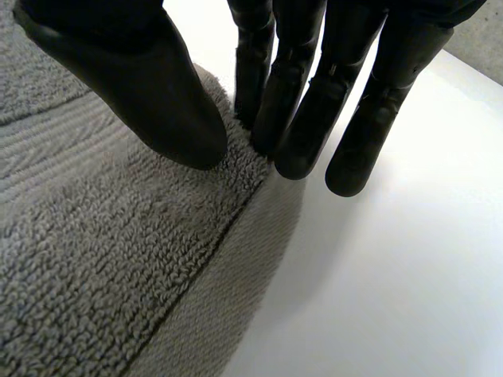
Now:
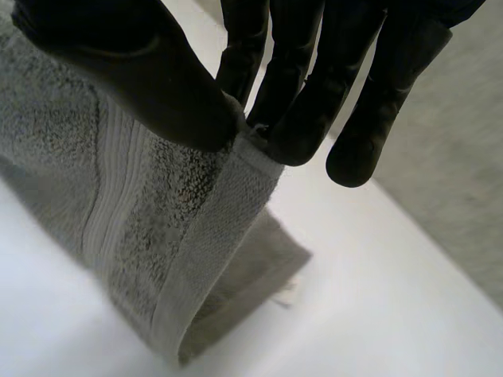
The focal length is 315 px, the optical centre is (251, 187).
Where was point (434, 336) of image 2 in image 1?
out of view
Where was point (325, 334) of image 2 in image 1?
out of view
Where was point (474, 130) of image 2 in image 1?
out of view
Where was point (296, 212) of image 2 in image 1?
[495, 191]
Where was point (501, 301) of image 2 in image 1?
out of view
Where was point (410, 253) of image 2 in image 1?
out of view
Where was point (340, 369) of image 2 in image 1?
out of view
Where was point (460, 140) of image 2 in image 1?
out of view
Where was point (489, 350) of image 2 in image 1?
out of view
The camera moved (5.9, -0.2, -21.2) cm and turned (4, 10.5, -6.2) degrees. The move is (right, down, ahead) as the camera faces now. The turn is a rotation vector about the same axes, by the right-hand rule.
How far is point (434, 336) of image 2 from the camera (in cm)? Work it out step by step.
Same point in image 1: out of view, so can't triangulate
Depth ≈ 41.8 cm
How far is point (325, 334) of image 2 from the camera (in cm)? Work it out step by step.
Same point in image 1: out of view, so can't triangulate
Depth ≈ 32.1 cm
